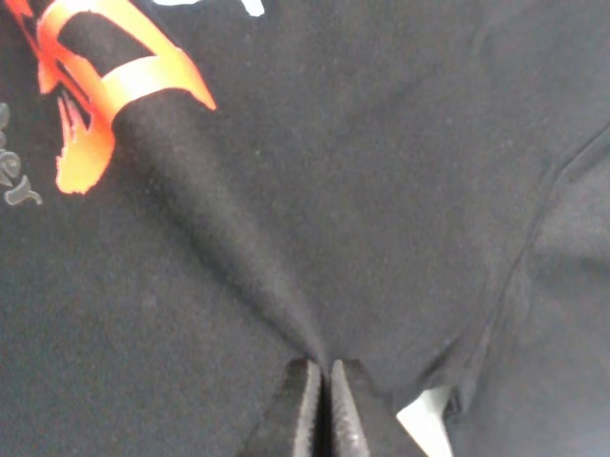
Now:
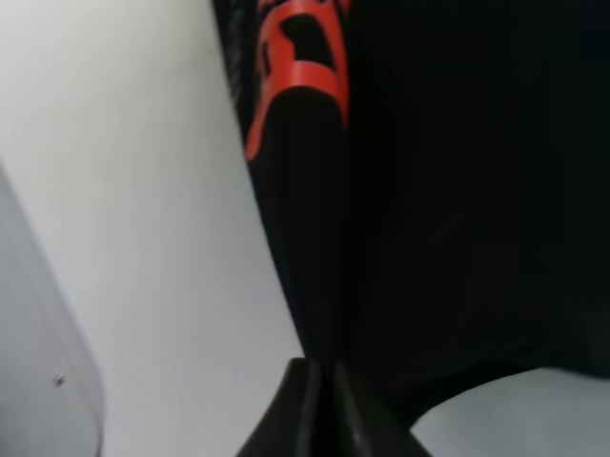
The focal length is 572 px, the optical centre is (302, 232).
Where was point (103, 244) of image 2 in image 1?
out of view
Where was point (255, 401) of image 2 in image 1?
out of view
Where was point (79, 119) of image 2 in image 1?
out of view
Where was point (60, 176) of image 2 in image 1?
out of view
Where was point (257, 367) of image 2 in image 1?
out of view
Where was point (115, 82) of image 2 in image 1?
out of view
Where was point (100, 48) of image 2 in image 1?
out of view
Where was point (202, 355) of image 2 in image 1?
out of view
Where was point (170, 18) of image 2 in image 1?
out of view
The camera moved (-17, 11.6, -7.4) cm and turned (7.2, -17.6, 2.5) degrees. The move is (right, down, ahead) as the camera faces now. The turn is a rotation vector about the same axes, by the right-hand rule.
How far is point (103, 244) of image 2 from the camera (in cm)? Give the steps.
Same point in image 1: out of view, so can't triangulate
Depth by eye ≈ 30.3 cm
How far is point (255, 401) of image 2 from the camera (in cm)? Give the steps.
Same point in image 1: out of view, so can't triangulate
Depth by eye ≈ 29.3 cm
